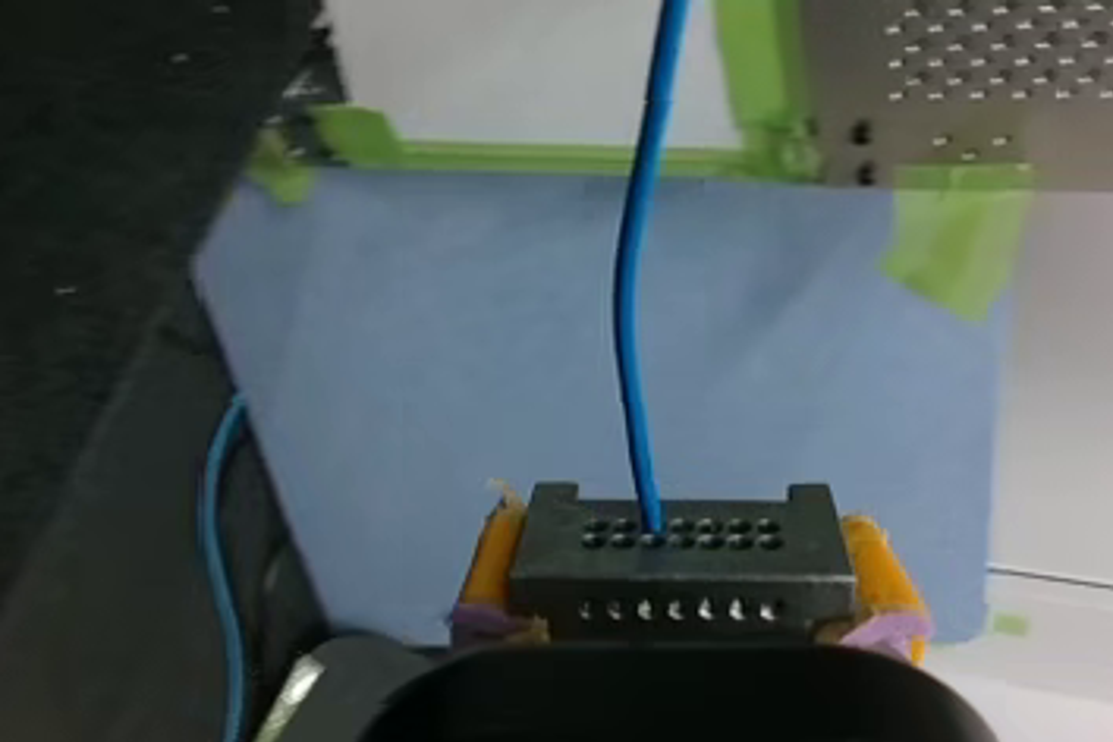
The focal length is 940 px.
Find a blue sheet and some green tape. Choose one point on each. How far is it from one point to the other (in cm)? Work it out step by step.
Blue sheet: pixel (410, 293), depth ≈ 76.8 cm
Green tape: pixel (960, 202), depth ≈ 53.4 cm
Gap in the image plane ≈ 37.5 cm
Depth gap = 76.8 − 53.4 = 23.4 cm
Distance = √(gap in the image plane² + depth gap²) = √(37.5² + 23.4²) = 44.2 cm
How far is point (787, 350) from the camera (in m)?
0.748
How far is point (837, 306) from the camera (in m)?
0.721
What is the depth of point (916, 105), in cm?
49.2
